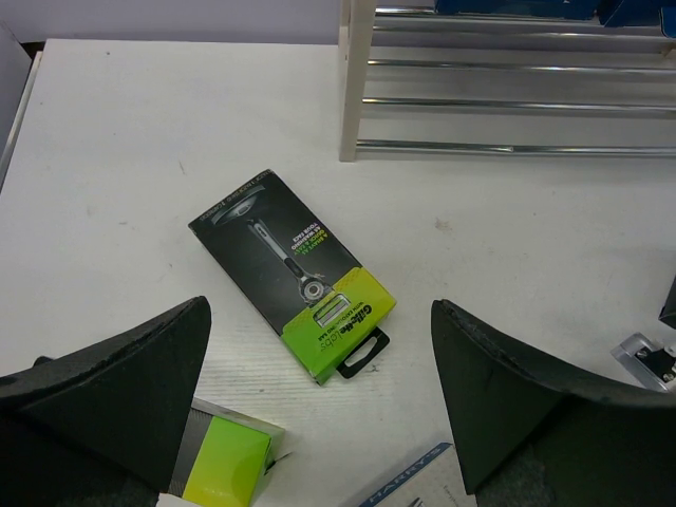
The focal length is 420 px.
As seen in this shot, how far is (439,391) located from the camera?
0.391 metres

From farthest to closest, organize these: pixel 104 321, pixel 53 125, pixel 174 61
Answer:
pixel 174 61 → pixel 53 125 → pixel 104 321

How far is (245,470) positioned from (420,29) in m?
0.511

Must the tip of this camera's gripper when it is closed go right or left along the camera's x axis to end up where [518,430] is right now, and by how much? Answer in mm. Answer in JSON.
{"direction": "right", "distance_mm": 41}

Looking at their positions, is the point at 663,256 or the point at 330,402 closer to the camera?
the point at 330,402

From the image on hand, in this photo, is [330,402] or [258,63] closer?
[330,402]

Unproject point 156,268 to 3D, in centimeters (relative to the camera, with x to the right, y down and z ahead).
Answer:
(-18.3, 1.1, 42.3)

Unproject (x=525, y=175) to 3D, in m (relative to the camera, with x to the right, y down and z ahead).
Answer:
(0.220, -0.095, 0.478)

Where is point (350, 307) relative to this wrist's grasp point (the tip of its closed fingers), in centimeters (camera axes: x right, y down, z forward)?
(1.7, 2.6, 21.2)

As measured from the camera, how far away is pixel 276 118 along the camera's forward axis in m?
0.493

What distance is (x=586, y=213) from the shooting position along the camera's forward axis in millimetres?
464

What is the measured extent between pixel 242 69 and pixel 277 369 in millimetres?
368

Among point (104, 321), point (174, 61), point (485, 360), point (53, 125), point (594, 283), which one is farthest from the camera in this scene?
point (174, 61)

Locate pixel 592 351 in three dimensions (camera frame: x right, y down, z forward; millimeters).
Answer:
(255, 92, 409)

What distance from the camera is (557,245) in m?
0.449

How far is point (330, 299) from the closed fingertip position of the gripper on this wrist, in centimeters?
21.5

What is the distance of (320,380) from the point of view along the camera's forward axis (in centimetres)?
35.7

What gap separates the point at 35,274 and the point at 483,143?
50.9 cm

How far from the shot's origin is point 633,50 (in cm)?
53.9

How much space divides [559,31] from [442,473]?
534 mm

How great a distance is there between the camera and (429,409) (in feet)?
1.263

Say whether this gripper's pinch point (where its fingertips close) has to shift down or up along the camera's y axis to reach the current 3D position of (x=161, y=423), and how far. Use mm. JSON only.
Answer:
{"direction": "down", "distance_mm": 26}

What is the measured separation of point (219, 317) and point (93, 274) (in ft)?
0.456

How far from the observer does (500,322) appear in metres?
0.416

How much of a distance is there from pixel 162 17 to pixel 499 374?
580 mm

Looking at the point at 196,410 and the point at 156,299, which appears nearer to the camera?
the point at 196,410

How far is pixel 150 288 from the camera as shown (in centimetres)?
41.5
